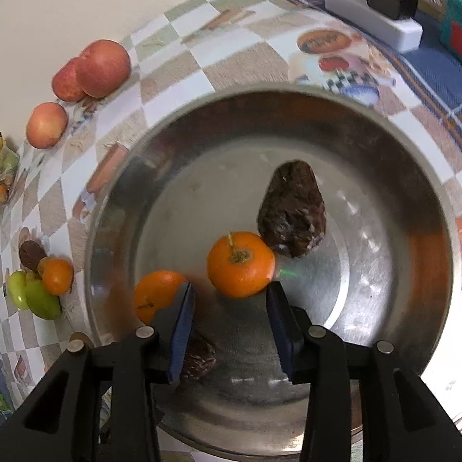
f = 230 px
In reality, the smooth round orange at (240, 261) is 1.3 inches wide.
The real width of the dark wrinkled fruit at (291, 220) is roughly 1.4 inches.
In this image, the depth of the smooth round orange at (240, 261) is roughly 4.4 inches.
